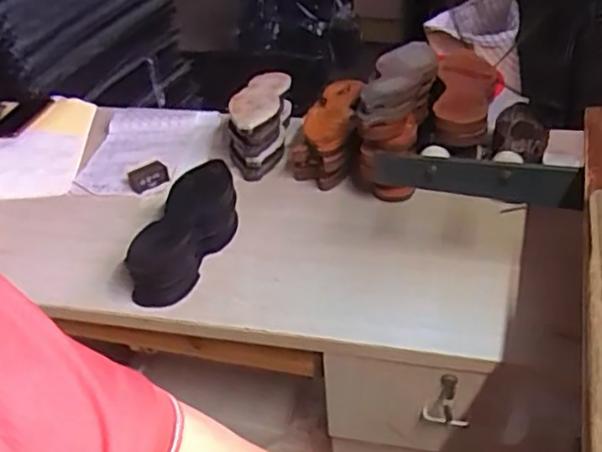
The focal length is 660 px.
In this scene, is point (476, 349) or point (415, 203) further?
point (415, 203)

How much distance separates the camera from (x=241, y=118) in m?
1.246

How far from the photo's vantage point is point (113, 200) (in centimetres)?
125.9

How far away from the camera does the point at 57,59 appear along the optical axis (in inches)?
74.98

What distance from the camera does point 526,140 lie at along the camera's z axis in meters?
1.210

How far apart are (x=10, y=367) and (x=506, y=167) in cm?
73.4

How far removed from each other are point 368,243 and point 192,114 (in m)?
0.607

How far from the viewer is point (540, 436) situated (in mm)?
834

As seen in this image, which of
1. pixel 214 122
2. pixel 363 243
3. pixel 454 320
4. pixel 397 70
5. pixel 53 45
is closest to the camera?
pixel 454 320

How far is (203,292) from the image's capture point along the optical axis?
100.6 centimetres

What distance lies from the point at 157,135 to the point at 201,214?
1.447ft

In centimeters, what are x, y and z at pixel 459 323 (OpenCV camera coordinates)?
(21.9, 13.5, 89.8)

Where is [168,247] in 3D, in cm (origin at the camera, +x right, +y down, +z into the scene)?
(-20.8, 3.4, 104.5)

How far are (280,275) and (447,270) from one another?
0.866 ft

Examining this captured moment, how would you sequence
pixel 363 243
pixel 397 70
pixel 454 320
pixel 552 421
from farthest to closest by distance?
1. pixel 397 70
2. pixel 363 243
3. pixel 454 320
4. pixel 552 421

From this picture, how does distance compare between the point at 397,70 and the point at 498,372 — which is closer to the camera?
the point at 498,372

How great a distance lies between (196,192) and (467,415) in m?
0.560

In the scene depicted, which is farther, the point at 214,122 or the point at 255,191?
the point at 214,122

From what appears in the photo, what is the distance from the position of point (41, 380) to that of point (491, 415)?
70.8cm

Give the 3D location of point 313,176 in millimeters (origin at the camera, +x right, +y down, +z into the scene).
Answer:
(24, -95, 1268)

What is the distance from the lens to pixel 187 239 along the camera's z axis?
1058mm

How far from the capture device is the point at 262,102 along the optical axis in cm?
133.1

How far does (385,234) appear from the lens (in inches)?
44.60
